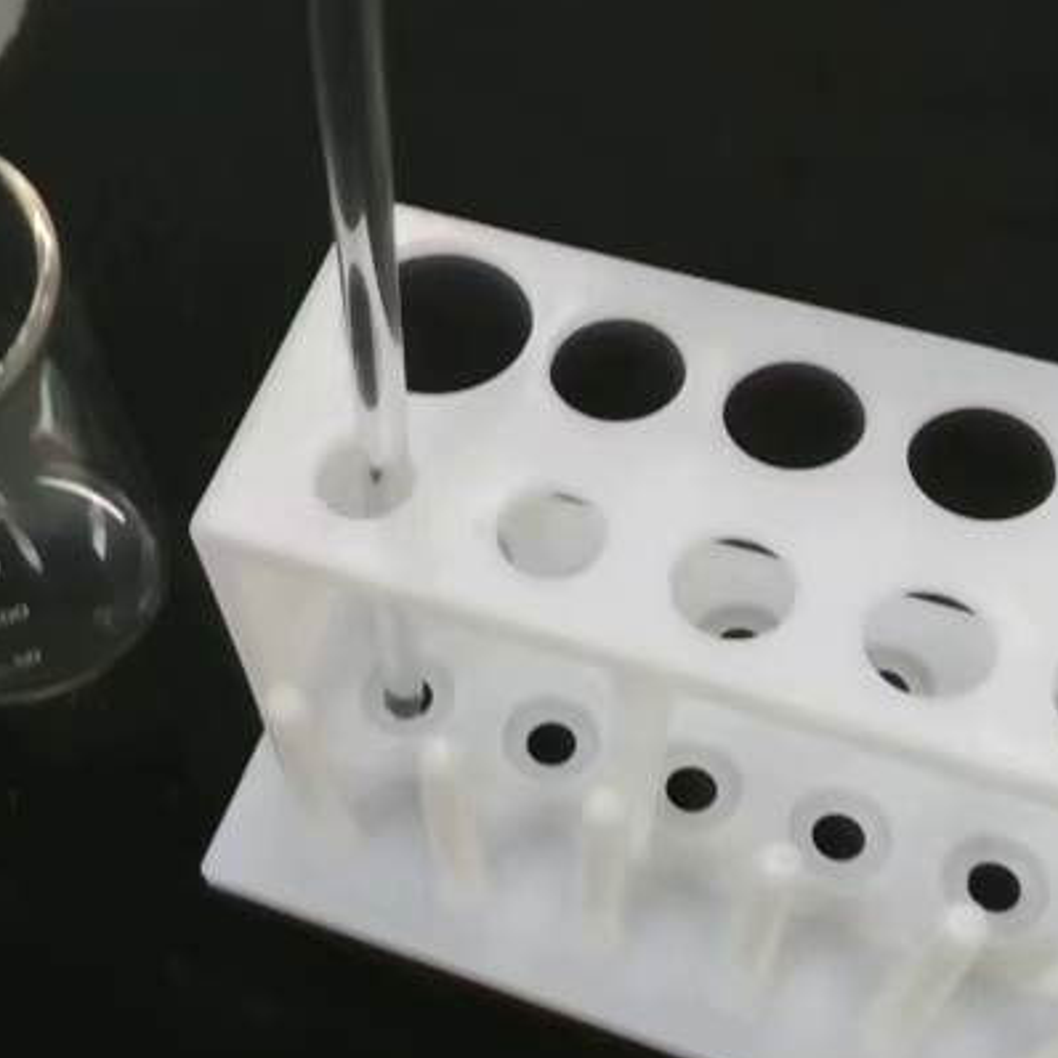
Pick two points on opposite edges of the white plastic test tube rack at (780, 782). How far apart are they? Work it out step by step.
Actual size ~ 13.1 cm
Edges: (686, 1056), (870, 321)
Apparent size = sqrt((870 - 686)**2 + (1056 - 321)**2) = 758 px
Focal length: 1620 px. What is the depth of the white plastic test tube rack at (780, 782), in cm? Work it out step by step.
Depth = focal length * actual size / apparent size = 1620 * 13.1 / 758 = 28.0 cm
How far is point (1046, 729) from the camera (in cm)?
22.3
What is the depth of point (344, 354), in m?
0.26
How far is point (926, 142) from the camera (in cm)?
38.6
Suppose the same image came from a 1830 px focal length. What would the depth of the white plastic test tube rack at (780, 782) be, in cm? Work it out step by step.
Depth = focal length * actual size / apparent size = 1830 * 13.1 / 758 = 31.6 cm
